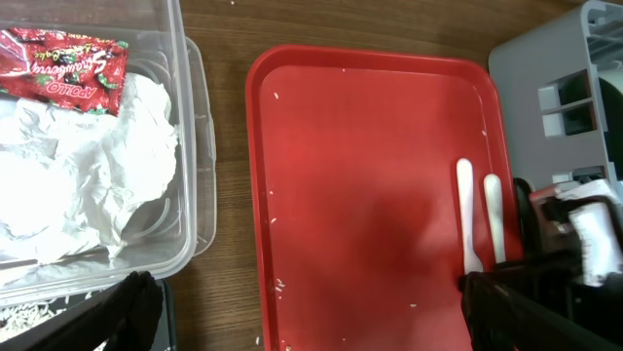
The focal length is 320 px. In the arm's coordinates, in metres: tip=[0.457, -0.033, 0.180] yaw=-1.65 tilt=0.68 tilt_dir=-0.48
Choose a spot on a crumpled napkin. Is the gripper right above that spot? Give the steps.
Crumpled napkin: pixel (89, 166)
Spot straight below the gripper: (244, 247)
Offset right in the image ≈ -0.108 m
Offset up in the image ≈ 0.056 m
Image right, in the arm's axes = (cos(yaw), sin(yaw)) = (cos(-1.65), sin(-1.65)) = (-0.079, -0.997)
Image up, in the arm's axes = (-sin(yaw), cos(yaw)) = (0.997, -0.079)
Move = offset right × image right + offset up × image up = -0.108 × (-0.079, -0.997) + 0.056 × (0.997, -0.079) = (0.064, 0.103) m
Goal = tip + move = (0.457, -0.033) + (0.064, 0.103) = (0.521, 0.070) m
Length of the move = √(0.064² + 0.103²) = 0.121 m
Lined up (within 0.02 m)? 0.121 ≥ 0.02, so no
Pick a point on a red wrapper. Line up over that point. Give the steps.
Red wrapper: pixel (63, 68)
Spot straight below the gripper: (244, 247)
Offset right in the image ≈ -0.137 m
Offset up in the image ≈ 0.128 m
Image right, in the arm's axes = (cos(yaw), sin(yaw)) = (cos(-1.65), sin(-1.65)) = (-0.079, -0.997)
Image up, in the arm's axes = (-sin(yaw), cos(yaw)) = (0.997, -0.079)
Move = offset right × image right + offset up × image up = -0.137 × (-0.079, -0.997) + 0.128 × (0.997, -0.079) = (0.138, 0.126) m
Goal = tip + move = (0.457, -0.033) + (0.138, 0.126) = (0.595, 0.093) m
Length of the move = √(0.138² + 0.126²) = 0.187 m
Already lined up (within 0.02 m)? 0.187 ≥ 0.02, so no
